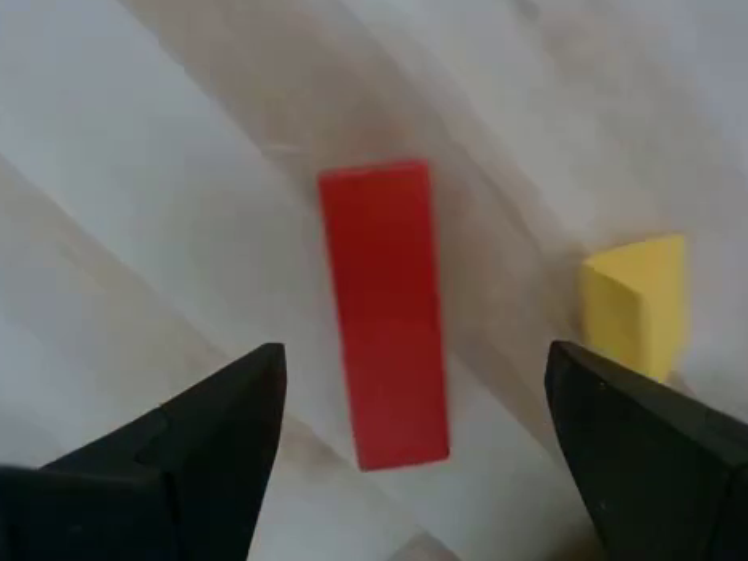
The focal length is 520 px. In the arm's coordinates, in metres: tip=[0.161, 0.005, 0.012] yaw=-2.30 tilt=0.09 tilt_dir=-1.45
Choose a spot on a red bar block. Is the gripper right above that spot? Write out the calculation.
Red bar block: pixel (383, 313)
Spot straight below the gripper: (408, 331)
Gap right in the picture ≈ -0.007 m
Gap up in the picture ≈ 0.005 m
Picture right, in the arm's axes = (cos(yaw), sin(yaw)) = (cos(-2.30), sin(-2.30)) = (-0.666, -0.746)
Picture up, in the arm's axes = (-sin(yaw), cos(yaw)) = (0.746, -0.666)
Move = gap right · picture right + gap up · picture up = -0.007 · (-0.666, -0.746) + 0.005 · (0.746, -0.666) = (0.008, 0.002) m
Target = tip + move = (0.161, 0.005) + (0.008, 0.002) = (0.169, 0.007) m
Length of the move = √(0.008² + 0.002²) = 0.008 m
Lined up (within 0.02 m)? 0.008 < 0.02, so yes
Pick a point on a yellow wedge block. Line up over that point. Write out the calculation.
Yellow wedge block: pixel (639, 300)
Spot straight below the gripper: (408, 331)
Gap right in the picture ≈ 0.056 m
Gap up in the picture ≈ 0.008 m
Picture right, in the arm's axes = (cos(yaw), sin(yaw)) = (cos(-2.30), sin(-2.30)) = (-0.666, -0.746)
Picture up, in the arm's axes = (-sin(yaw), cos(yaw)) = (0.746, -0.666)
Move = gap right · picture right + gap up · picture up = 0.056 · (-0.666, -0.746) + 0.008 · (0.746, -0.666) = (-0.031, -0.047) m
Target = tip + move = (0.161, 0.005) + (-0.031, -0.047) = (0.130, -0.042) m
Length of the move = √((-0.031)² + (-0.047)²) = 0.056 m
Lined up already (within 0.02 m)? 0.056 ≥ 0.02, so no
